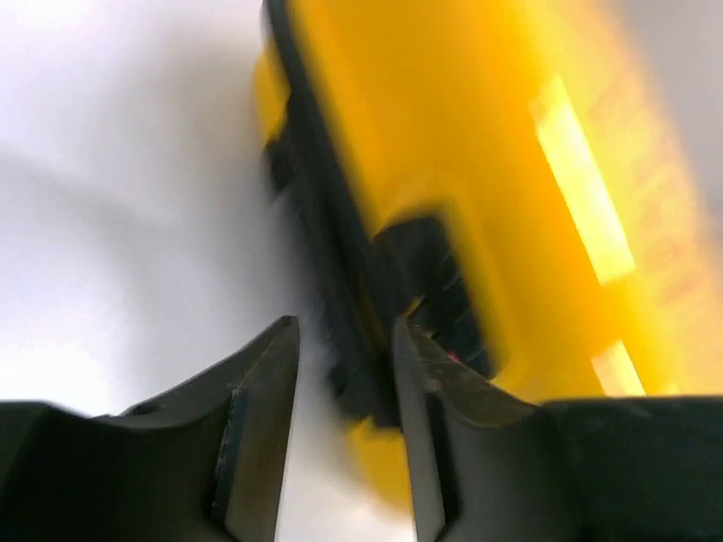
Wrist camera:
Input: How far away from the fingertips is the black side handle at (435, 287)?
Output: 0.066 m
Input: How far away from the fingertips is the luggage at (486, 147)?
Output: 0.093 m
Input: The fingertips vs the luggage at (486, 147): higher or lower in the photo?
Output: lower
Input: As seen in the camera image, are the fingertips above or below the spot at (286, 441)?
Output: above
